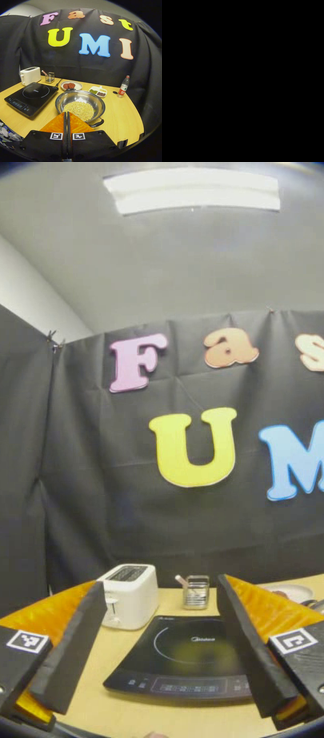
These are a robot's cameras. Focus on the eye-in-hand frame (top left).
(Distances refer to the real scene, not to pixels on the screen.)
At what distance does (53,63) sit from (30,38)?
61.1 cm

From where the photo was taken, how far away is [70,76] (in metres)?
0.878

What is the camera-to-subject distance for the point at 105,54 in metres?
0.732

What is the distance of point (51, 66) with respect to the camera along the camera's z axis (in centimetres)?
84.9

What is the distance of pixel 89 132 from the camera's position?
2.59 inches

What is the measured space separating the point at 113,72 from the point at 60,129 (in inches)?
33.18

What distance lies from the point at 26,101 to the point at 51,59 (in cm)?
68.9

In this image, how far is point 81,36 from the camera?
0.692 metres

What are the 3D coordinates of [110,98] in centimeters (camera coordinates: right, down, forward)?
(25.9, 16.3, 57.7)

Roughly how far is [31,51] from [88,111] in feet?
3.521

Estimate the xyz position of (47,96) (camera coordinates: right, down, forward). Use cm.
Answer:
(-20.3, 10.8, 39.6)

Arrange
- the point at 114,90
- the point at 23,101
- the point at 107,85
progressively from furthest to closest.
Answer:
the point at 107,85, the point at 114,90, the point at 23,101

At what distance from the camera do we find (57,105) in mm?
323

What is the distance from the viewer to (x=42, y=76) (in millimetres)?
840

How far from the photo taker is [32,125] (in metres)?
0.213

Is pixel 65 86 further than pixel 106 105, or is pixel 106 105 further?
pixel 65 86

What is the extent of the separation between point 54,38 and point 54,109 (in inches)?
34.57

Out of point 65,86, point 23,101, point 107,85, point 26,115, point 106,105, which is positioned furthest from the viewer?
point 107,85

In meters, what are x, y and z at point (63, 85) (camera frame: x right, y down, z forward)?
(-0.158, 0.051, 0.652)

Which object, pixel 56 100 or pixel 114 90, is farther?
pixel 114 90

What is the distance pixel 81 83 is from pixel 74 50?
1.438ft

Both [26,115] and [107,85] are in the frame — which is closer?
[26,115]

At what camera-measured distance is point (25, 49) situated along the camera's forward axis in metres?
0.755
